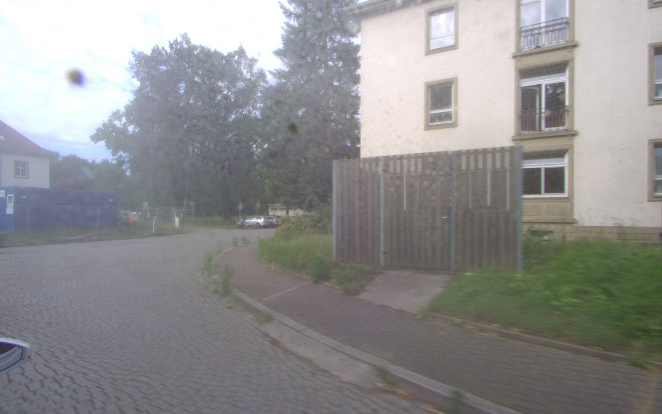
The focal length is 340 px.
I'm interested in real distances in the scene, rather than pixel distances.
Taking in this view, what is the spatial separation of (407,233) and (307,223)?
30.4ft

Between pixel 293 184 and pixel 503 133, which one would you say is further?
pixel 293 184

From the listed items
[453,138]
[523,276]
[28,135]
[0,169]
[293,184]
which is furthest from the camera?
[28,135]

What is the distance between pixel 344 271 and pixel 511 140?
38.7 feet

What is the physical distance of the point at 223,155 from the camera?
133ft

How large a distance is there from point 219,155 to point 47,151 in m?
26.1

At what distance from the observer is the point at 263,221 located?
43087mm

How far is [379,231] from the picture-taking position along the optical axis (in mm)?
7811

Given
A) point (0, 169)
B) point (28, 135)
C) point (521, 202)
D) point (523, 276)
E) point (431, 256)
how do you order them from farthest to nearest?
point (28, 135) > point (0, 169) > point (431, 256) > point (521, 202) > point (523, 276)

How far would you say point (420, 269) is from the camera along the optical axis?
738 centimetres

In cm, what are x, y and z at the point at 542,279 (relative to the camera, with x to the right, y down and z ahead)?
(334, 101, 536)

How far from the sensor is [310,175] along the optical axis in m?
19.8

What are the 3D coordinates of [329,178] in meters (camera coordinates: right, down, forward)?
(-0.15, -2.10, 20.99)

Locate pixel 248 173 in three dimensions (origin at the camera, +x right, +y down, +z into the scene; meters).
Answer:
(-11.45, -5.34, 46.77)

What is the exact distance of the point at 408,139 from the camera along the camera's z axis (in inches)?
673

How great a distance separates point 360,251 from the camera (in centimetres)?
802

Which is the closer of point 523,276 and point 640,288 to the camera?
point 640,288

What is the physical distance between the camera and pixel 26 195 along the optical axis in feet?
67.4

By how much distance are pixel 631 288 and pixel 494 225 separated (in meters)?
2.51

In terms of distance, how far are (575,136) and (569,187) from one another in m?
2.01

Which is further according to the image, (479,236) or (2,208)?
(2,208)

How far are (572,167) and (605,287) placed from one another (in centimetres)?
1148

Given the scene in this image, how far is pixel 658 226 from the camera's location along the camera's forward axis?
12687mm
